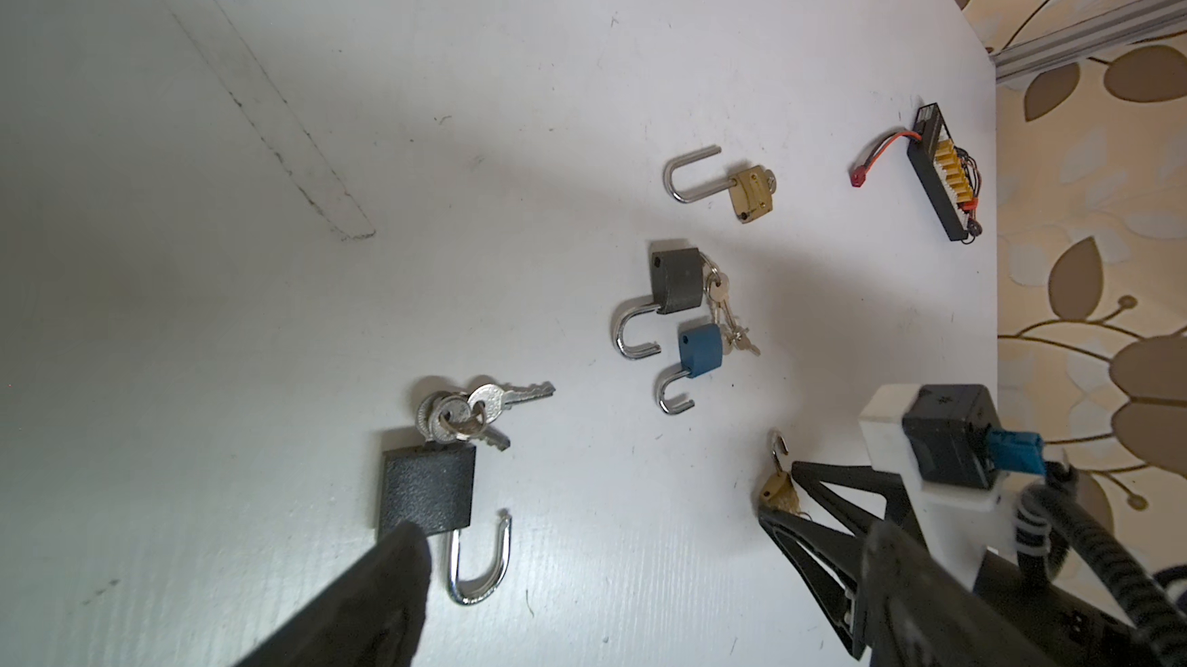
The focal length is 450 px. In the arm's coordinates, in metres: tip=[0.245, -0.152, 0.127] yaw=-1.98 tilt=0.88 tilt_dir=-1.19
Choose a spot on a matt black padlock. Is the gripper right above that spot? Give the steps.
Matt black padlock: at (427, 482)
Where the gripper would land: (465, 460)
Offset right in the image ≈ -0.014 m
Offset up in the image ≈ -0.006 m
Image right, in the arm's axes = (cos(yaw), sin(yaw)) = (cos(-1.98), sin(-1.98)) = (-0.398, -0.917)
Image up, in the arm's axes = (-sin(yaw), cos(yaw)) = (0.917, -0.398)
Move = offset right × image right + offset up × image up = -0.014 × (-0.398, -0.917) + (-0.006) × (0.917, -0.398) = (0.000, 0.015) m
Goal = tip + move = (0.245, -0.152) + (0.000, 0.015) = (0.245, -0.137) m
Length of the move = √(0.000² + 0.015²) = 0.015 m
Lined up (within 0.02 m)? 0.015 < 0.02, so yes
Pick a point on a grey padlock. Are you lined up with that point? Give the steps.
Grey padlock: at (678, 279)
Where the gripper would land: (465, 460)
Offset right in the image ≈ 0.106 m
Offset up in the image ≈ 0.073 m
Image right, in the arm's axes = (cos(yaw), sin(yaw)) = (cos(-1.98), sin(-1.98)) = (-0.398, -0.917)
Image up, in the arm's axes = (-sin(yaw), cos(yaw)) = (0.917, -0.398)
Move = offset right × image right + offset up × image up = 0.106 × (-0.398, -0.917) + 0.073 × (0.917, -0.398) = (0.025, -0.126) m
Goal = tip + move = (0.245, -0.152) + (0.025, -0.126) = (0.270, -0.278) m
Length of the move = √(0.025² + (-0.126)²) = 0.128 m
Lined up (within 0.02 m)? 0.128 ≥ 0.02, so no
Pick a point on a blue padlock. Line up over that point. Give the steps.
Blue padlock: at (701, 352)
Where the gripper would land: (465, 460)
Offset right in the image ≈ 0.125 m
Offset up in the image ≈ 0.037 m
Image right, in the arm's axes = (cos(yaw), sin(yaw)) = (cos(-1.98), sin(-1.98)) = (-0.398, -0.917)
Image up, in the arm's axes = (-sin(yaw), cos(yaw)) = (0.917, -0.398)
Move = offset right × image right + offset up × image up = 0.125 × (-0.398, -0.917) + 0.037 × (0.917, -0.398) = (-0.016, -0.129) m
Goal = tip + move = (0.245, -0.152) + (-0.016, -0.129) = (0.229, -0.281) m
Length of the move = √((-0.016)² + (-0.129)²) = 0.130 m
Lined up to begin with (within 0.02 m)? 0.130 ≥ 0.02, so no
